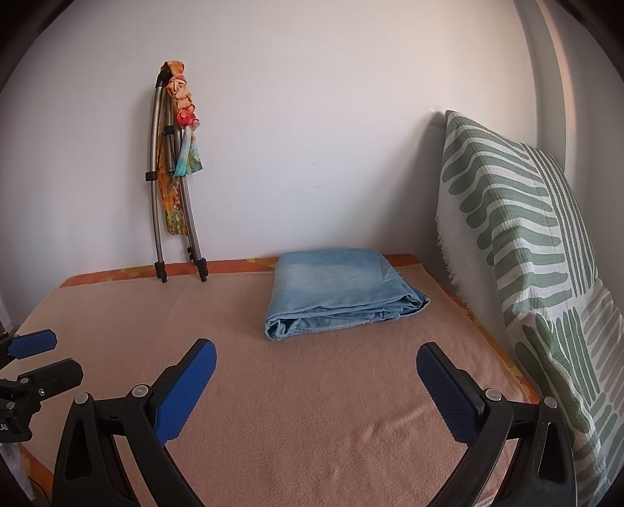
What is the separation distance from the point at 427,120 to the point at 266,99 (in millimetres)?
403

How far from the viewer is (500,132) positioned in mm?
528

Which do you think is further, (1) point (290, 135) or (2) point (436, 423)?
(1) point (290, 135)

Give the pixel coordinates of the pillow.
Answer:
(520, 248)

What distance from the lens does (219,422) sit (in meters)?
0.22

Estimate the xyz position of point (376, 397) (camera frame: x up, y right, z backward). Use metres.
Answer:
(-0.179, 0.081, -0.259)

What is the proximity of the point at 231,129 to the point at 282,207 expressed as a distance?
22.6cm

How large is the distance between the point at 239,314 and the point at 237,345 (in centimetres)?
7.8

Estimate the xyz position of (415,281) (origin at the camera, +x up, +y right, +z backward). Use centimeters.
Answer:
(-6.3, 23.7, -52.1)

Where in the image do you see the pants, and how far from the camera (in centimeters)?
[339,290], 40.6 centimeters

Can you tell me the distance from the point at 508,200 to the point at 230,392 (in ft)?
1.96

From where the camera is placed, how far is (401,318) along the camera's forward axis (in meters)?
0.40

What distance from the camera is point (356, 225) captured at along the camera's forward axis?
2.044 feet

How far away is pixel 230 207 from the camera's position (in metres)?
0.56

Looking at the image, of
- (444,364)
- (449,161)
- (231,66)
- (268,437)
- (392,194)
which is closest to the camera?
(444,364)

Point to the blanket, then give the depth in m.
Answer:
(312, 409), 0.245 m

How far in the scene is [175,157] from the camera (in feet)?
1.33

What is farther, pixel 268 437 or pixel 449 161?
pixel 449 161

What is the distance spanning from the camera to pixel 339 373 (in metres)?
0.30

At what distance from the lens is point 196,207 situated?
0.54 meters
